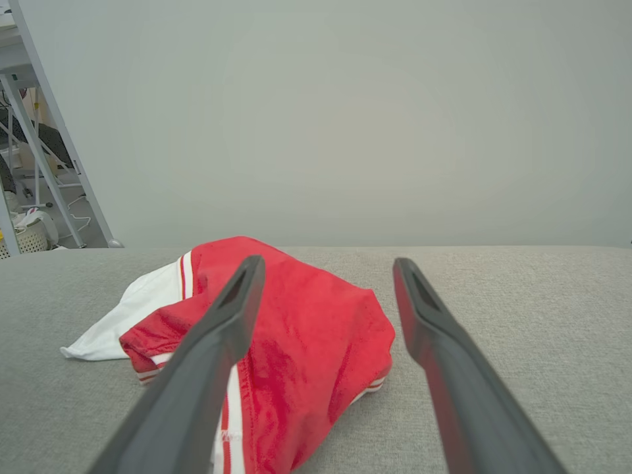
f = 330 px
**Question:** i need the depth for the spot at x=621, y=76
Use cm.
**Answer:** Maybe 44.2 centimetres.

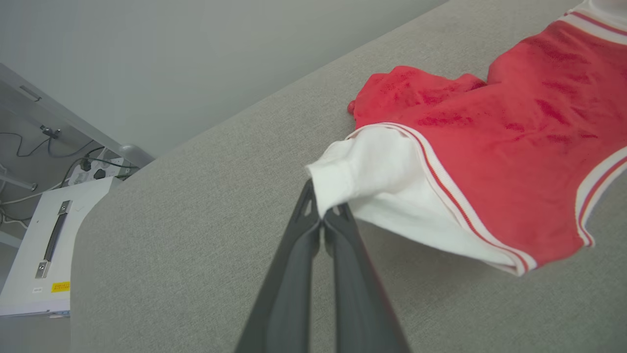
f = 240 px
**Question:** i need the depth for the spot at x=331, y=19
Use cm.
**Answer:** Maybe 55.5 centimetres.

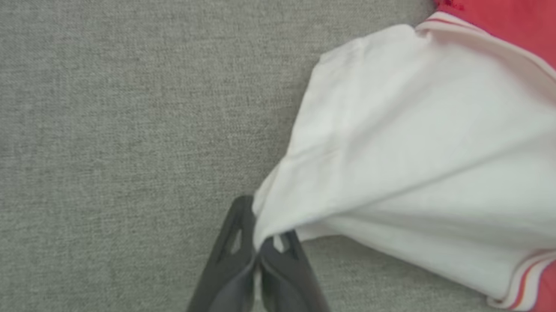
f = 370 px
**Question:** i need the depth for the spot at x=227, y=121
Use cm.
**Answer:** Maybe 14.1 centimetres.

